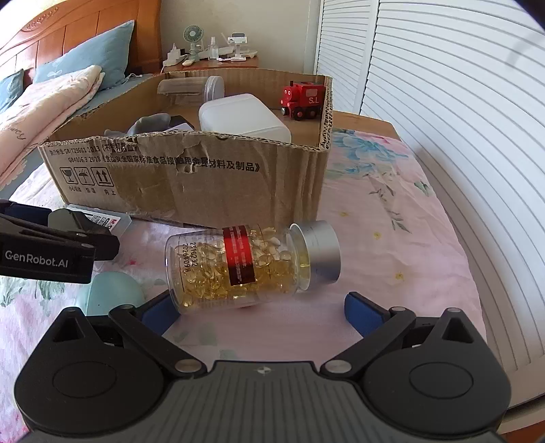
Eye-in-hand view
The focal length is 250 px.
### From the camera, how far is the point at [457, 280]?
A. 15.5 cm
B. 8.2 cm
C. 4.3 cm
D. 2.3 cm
A

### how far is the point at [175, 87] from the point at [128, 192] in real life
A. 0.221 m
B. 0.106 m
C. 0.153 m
A

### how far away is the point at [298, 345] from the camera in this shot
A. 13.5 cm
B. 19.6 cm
A

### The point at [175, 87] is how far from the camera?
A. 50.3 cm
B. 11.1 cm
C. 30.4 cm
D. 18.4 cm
C

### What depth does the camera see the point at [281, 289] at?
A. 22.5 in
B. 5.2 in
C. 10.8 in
B

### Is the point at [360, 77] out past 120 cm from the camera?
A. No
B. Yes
A

